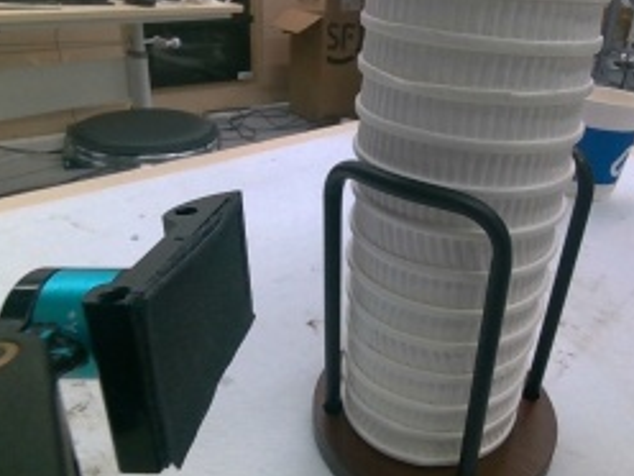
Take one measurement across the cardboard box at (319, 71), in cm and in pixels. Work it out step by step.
Real span ≈ 50.0 cm
Edges: (319, 11), (319, 119)
Span in pixels = 119 - 11 = 108 px
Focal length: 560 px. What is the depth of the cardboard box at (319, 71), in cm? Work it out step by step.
Depth = focal length · real span / span in pixels = 560 · 50.0 / 108 = 259.3 cm
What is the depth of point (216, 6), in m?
1.622
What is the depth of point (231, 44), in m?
2.742
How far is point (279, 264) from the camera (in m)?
0.358
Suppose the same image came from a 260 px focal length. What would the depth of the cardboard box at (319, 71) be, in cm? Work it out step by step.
Depth = focal length · real span / span in pixels = 260 · 50.0 / 108 = 120.4 cm
